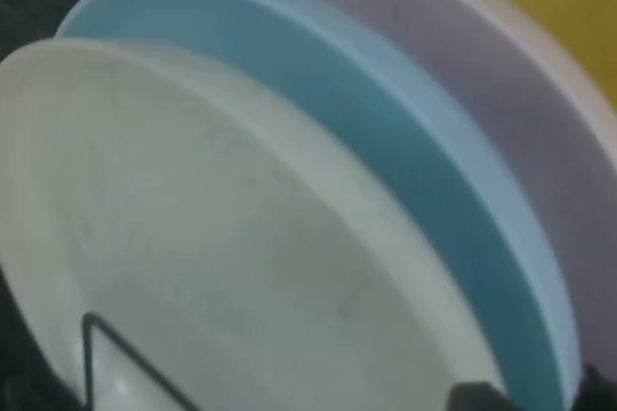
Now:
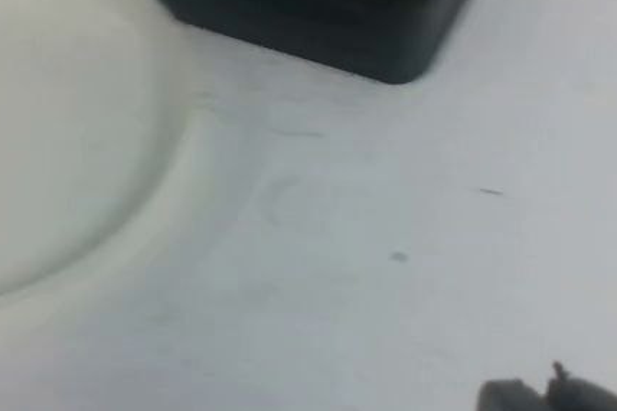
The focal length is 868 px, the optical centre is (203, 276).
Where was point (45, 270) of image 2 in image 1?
out of view
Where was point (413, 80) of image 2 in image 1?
out of view
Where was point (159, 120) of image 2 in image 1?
out of view
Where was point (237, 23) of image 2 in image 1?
out of view
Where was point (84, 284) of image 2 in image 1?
out of view
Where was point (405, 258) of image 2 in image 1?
out of view
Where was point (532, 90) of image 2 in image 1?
out of view
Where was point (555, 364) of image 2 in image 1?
out of view
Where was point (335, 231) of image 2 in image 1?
out of view
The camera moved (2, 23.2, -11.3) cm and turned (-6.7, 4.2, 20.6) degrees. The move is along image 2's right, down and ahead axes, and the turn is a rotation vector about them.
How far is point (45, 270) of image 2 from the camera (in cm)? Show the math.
In image 1: out of view, so can't triangulate
Depth ≈ 35.5 cm
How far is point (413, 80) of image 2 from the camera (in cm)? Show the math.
In image 1: out of view, so can't triangulate
Depth ≈ 38.3 cm
